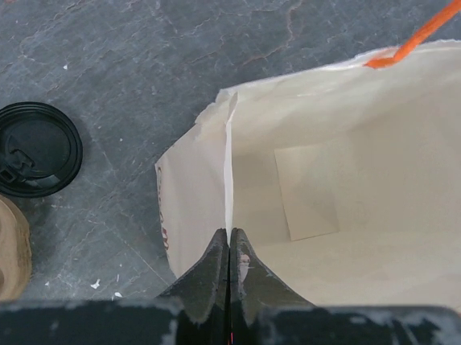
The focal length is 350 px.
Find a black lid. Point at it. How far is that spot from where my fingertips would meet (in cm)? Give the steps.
Where the fingertips would meet: pixel (230, 237), depth ≈ 14.9 cm
Black lid: pixel (26, 138), depth ≈ 33.9 cm
Forward = object depth - fingertip depth = 33.9 - 14.9 = 19.0 cm
Right of the fingertips ≈ -20.2 cm
Down from the fingertips ≈ -7.3 cm
Straight-line distance = sqrt(forward^2 + right^2 + down^2) = sqrt(19.0^2 + (-20.2)^2 + (-7.3)^2) = 28.7 cm
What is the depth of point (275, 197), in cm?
38.4
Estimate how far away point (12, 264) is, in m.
0.278
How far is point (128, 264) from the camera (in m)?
0.368
